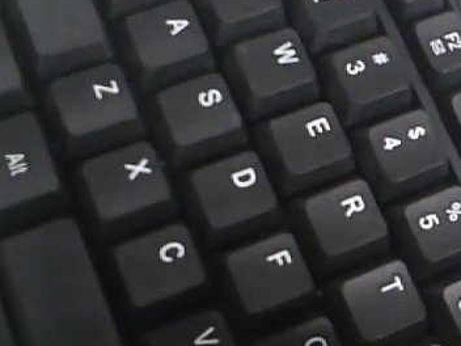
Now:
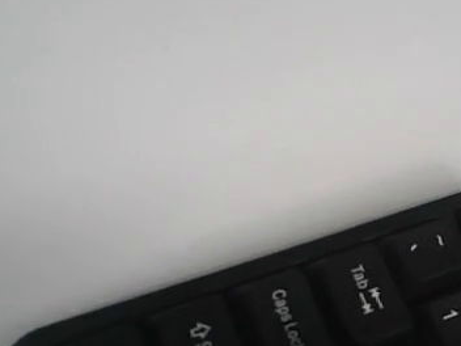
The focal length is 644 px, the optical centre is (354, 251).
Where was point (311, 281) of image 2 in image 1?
out of view
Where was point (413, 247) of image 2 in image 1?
out of view
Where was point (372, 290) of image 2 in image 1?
out of view
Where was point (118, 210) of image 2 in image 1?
out of view
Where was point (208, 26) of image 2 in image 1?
out of view
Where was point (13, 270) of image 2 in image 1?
out of view
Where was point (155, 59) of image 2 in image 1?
out of view
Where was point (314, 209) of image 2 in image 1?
out of view
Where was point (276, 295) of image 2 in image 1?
out of view
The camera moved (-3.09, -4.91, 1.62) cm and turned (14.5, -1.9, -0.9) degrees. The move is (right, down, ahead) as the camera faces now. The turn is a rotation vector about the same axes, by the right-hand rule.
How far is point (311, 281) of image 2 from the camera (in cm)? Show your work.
Same point in image 1: out of view, so can't triangulate
Depth by eye ≈ 14.8 cm
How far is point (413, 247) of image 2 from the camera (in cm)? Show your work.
Same point in image 1: out of view, so can't triangulate
Depth by eye ≈ 15.3 cm
